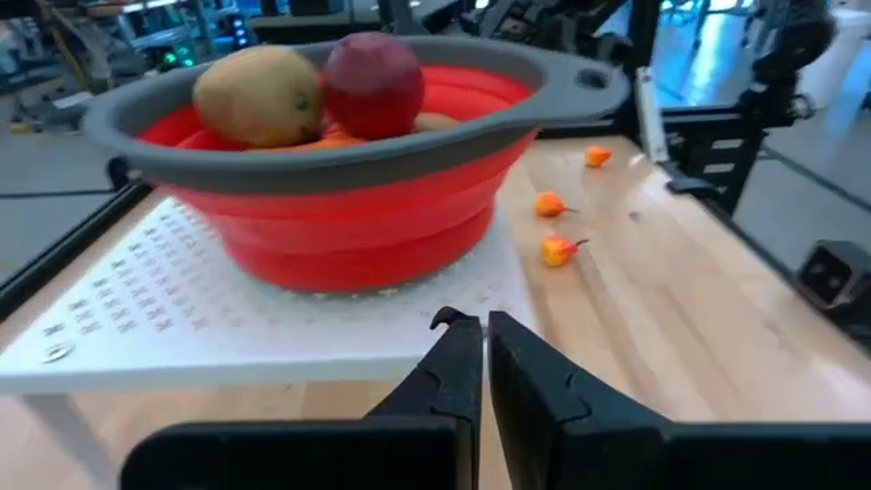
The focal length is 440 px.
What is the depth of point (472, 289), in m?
0.205
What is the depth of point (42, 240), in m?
2.321
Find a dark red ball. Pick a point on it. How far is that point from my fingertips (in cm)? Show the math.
Where the fingertips would meet: at (480, 327), depth ≈ 11.0 cm
Dark red ball: at (370, 82), depth ≈ 19.7 cm
Ahead = object depth − fingertip depth = 19.7 − 11.0 = 8.7 cm
Right of the fingertips ≈ -4.1 cm
Down from the fingertips ≈ -9.4 cm
Straight-line distance = √(ahead² + right² + down²) = √(8.7² + (-4.1)² + (-9.4)²) = 13.4 cm
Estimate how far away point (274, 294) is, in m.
0.208
